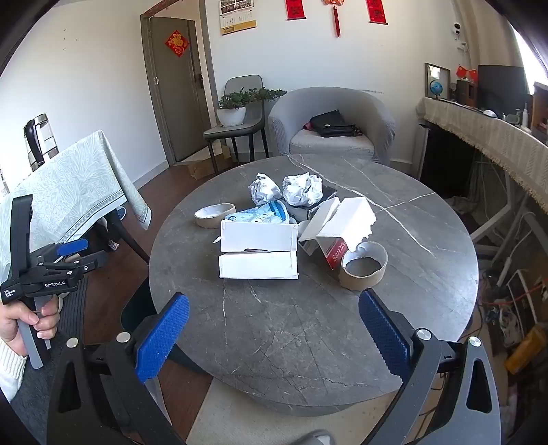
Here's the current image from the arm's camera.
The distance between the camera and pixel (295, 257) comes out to 19cm.
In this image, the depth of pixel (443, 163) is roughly 109cm.
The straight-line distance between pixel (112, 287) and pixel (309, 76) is 193cm.
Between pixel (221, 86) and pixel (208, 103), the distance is 122cm.
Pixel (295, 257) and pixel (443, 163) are 160cm apart.
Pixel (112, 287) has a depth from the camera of 86cm.
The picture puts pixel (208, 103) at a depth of 250cm.
